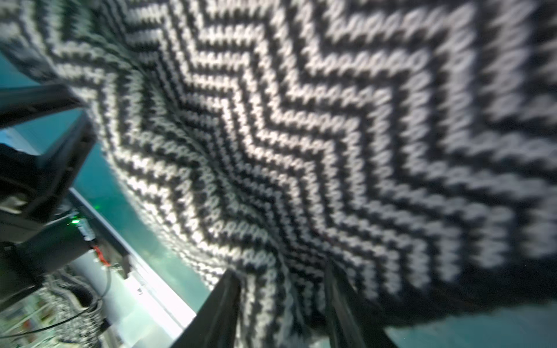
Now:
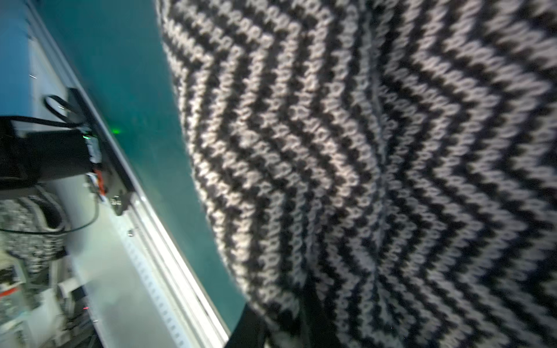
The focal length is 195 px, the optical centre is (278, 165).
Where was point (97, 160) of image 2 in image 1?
[91, 237]
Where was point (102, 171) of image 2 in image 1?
[99, 245]
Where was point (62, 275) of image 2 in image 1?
[114, 345]
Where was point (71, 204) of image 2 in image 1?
[95, 280]
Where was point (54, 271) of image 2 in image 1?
[105, 344]
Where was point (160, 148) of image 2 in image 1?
[129, 210]
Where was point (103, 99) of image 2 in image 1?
[78, 184]
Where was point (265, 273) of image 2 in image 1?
moved
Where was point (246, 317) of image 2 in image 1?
on the gripper
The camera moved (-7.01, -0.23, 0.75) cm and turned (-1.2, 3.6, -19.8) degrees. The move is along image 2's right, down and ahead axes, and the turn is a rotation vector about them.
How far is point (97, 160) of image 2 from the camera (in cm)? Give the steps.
Same point in image 1: (91, 237)
Lens distortion: small
Corrected for the turn = (91, 237) rotated by (1.2, -3.6, 19.8) degrees = (53, 163)
Shift in x = 53 − 97 = -44 px
Pixels from centre = 53 − 278 = -225 px
Depth = (focal length × move right − pixels from centre × move ahead) ÷ shift = (195 × (-7.01) − (-225) × 0.75) ÷ (-44) = (-1366.95 − (-168.75)) ÷ (-44) = -1198.2 ÷ (-44) = 27.2 cm
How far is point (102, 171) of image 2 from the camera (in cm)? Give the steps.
Same point in image 1: (99, 245)
Lens distortion: small
Corrected for the turn = (99, 245) rotated by (1.2, -3.6, 19.8) degrees = (59, 174)
Shift in x = 59 − 102 = -43 px
Pixels from centre = 59 − 278 = -219 px
Depth = (focal length × move right − pixels from centre × move ahead) ÷ shift = (195 × (-7.01) − (-219) × 0.75) ÷ (-43) = (-1366.95 − (-164.25)) ÷ (-43) = -1202.7 ÷ (-43) = 28.0 cm
